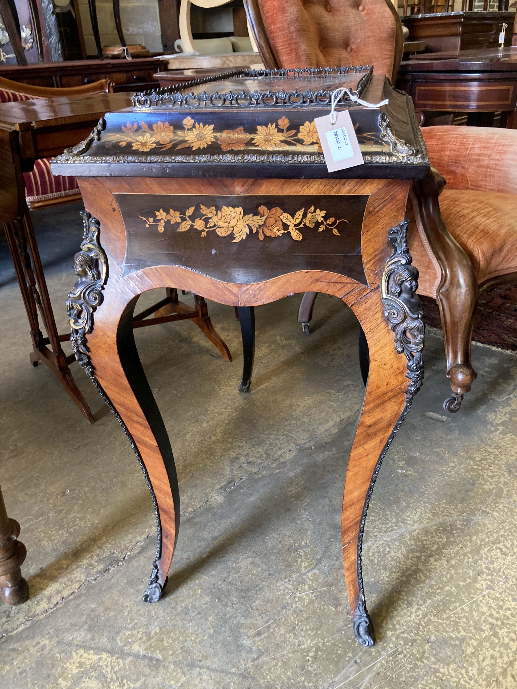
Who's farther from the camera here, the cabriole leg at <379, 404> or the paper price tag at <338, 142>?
The cabriole leg
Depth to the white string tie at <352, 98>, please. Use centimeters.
Roughly 88.9cm
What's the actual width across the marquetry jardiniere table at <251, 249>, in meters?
Roughly 0.408m
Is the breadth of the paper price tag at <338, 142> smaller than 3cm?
No
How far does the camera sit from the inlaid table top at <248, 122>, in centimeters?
Roughly 90.2cm
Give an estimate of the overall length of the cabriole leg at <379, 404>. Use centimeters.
Roughly 53.9cm
